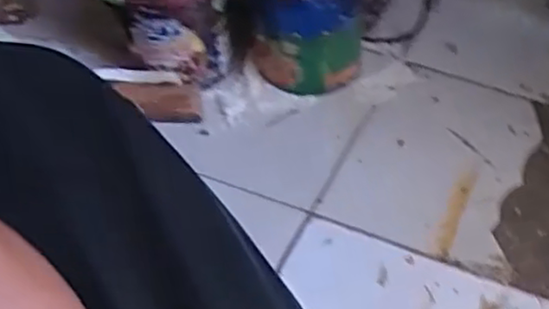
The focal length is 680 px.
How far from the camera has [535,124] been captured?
0.84 metres

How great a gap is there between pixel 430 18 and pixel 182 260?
584 mm

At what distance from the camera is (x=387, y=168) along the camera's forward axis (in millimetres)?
812

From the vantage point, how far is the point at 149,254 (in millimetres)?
601

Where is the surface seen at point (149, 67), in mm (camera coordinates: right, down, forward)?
(-148, -106, 873)

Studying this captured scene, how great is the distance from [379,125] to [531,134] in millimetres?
197

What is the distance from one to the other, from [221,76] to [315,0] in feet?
0.58

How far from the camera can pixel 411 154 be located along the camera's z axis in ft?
2.70

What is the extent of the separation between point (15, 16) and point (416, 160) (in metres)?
0.57

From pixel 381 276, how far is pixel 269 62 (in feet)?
1.06

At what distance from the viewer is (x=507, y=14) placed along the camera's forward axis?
1.01 metres

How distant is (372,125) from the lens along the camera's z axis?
856mm

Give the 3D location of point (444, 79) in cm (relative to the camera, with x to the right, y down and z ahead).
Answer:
(23.6, -10.4, 91.0)

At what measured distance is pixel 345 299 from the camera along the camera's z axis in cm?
70.1

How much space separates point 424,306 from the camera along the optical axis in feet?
2.26

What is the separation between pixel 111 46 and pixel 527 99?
55.5cm

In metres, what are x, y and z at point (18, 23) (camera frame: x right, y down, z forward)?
(-0.332, -0.173, 0.976)

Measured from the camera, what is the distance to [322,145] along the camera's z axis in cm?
83.2
